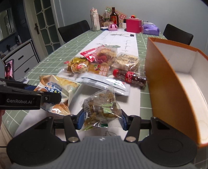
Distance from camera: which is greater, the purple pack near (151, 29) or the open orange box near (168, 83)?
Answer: The purple pack
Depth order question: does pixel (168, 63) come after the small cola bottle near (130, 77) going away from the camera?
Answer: No
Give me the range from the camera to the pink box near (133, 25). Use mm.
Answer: 707 mm
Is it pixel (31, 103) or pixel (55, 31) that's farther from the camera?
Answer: Pixel (55, 31)
